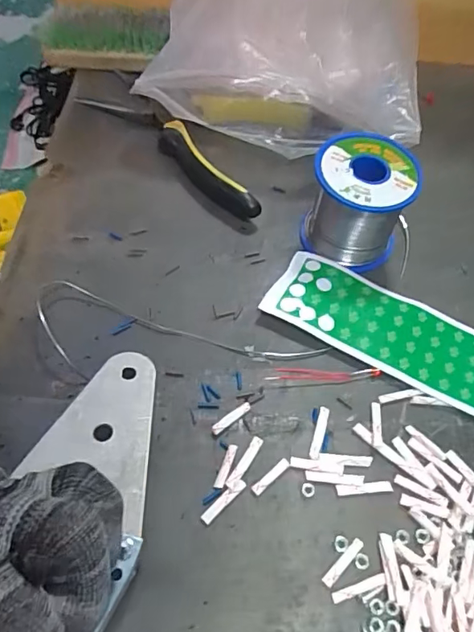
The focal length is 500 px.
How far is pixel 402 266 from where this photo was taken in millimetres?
338

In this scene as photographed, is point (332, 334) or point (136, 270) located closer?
point (332, 334)

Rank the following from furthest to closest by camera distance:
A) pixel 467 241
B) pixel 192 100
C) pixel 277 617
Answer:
1. pixel 192 100
2. pixel 467 241
3. pixel 277 617

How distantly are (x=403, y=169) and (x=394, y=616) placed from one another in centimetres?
24.4

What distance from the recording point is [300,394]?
0.939 feet

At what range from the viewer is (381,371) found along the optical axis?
29.4 centimetres

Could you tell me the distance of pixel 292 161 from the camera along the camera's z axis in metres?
0.38

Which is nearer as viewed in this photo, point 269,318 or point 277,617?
point 277,617

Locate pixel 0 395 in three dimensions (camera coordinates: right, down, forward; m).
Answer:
(-0.131, 0.044, 0.282)

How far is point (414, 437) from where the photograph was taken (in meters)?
0.27

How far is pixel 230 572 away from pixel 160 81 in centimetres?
31.4

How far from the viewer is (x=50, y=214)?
346 mm

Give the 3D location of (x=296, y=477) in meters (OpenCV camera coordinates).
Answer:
(0.032, 0.085, 0.260)

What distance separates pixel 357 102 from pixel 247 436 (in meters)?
0.27

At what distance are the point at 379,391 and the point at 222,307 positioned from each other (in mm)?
109

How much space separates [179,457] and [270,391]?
63 millimetres

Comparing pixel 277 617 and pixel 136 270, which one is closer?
pixel 277 617

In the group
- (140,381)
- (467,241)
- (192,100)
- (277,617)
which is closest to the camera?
(277,617)

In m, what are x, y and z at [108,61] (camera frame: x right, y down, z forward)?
(-0.110, -0.219, 0.433)

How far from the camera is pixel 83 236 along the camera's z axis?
0.34 m

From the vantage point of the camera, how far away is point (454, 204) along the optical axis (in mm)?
380

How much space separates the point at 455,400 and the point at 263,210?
189mm

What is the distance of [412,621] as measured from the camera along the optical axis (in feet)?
0.73
